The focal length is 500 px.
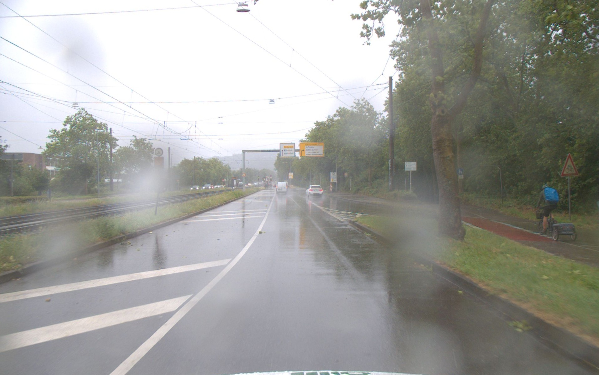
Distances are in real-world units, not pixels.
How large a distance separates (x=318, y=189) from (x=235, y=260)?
48.9m

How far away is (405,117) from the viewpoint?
5249cm

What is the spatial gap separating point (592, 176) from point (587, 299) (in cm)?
2390

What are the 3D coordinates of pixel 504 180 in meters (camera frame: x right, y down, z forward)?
(13.87, -0.23, 34.84)

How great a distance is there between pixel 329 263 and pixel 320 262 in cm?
134

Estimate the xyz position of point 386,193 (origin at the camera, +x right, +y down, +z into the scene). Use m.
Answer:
(8.25, 0.88, 50.42)

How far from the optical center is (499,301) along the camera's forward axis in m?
6.55

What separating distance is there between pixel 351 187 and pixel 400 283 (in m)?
66.4

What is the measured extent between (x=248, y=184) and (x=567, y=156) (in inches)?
2142

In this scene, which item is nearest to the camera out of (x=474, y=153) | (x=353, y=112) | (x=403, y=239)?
(x=403, y=239)

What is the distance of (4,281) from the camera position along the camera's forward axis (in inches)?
299

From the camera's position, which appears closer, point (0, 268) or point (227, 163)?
point (0, 268)

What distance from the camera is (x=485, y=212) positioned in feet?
99.4

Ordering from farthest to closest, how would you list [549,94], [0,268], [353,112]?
1. [353,112]
2. [549,94]
3. [0,268]

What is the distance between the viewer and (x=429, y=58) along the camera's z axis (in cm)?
1209

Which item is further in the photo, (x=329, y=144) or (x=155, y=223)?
(x=329, y=144)

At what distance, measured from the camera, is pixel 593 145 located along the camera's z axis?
25.6 meters

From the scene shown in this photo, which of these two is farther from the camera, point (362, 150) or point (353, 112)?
point (362, 150)

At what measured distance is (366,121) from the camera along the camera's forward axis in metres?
61.0

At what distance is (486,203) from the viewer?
117ft

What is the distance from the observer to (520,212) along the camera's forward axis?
27622 mm

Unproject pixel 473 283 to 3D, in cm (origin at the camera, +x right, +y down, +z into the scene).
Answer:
(252, 141, 753)

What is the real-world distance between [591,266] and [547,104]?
2472 cm
